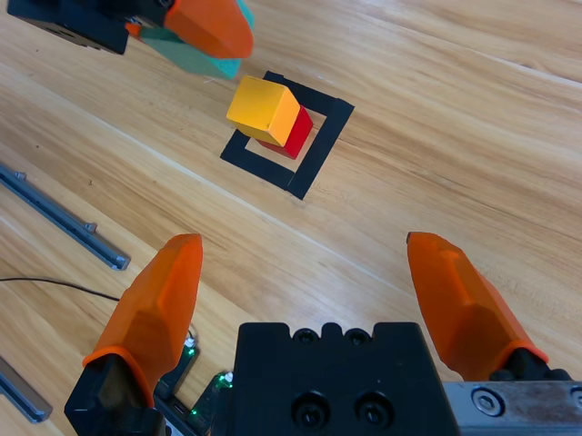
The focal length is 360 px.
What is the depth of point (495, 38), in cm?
31.0
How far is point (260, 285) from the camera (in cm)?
34.1
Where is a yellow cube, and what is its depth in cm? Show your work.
Location: (264, 111)
Edges: (233, 97), (294, 122)
Size in pixels = sqrt((294 - 233)^2 + (122 - 97)^2) = 66 px
Real size ≈ 5.3 cm
Distance from the camera = focal length * real size / size in pixels = 360 * 5.3 / 66 = 28.9 cm
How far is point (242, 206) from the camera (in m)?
0.36
